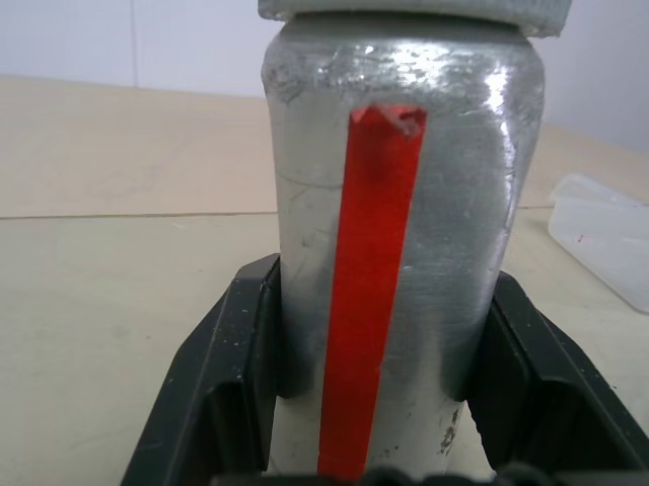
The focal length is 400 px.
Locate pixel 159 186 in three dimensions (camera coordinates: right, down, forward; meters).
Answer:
(-0.101, -0.037, 0.244)

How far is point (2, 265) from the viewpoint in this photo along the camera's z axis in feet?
0.504

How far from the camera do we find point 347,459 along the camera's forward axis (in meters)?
0.075

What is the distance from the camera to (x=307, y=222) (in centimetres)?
6.2

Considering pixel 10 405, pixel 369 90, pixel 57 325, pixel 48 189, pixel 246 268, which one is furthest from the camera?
pixel 48 189

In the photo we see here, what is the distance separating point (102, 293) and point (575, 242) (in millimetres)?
248

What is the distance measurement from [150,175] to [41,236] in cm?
9.1

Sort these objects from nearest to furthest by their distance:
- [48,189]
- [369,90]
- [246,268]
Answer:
[369,90] < [246,268] < [48,189]

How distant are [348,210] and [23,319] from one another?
0.425ft

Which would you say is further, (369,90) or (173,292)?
(173,292)

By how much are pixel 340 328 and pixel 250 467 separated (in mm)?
27

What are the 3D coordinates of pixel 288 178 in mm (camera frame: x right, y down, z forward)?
(-6, -11, 63)

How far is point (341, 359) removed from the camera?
0.216 feet

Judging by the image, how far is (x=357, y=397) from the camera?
69 millimetres

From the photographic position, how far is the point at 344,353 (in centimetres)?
6.5

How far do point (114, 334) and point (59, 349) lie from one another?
0.016 m

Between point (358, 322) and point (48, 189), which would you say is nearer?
point (358, 322)

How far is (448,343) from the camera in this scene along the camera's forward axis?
0.218ft

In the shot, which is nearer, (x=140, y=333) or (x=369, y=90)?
(x=369, y=90)

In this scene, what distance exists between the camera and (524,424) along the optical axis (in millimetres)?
62

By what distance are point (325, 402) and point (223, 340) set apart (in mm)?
21

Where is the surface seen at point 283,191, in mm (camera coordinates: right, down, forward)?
(-7, -9, 65)

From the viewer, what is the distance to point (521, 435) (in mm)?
63
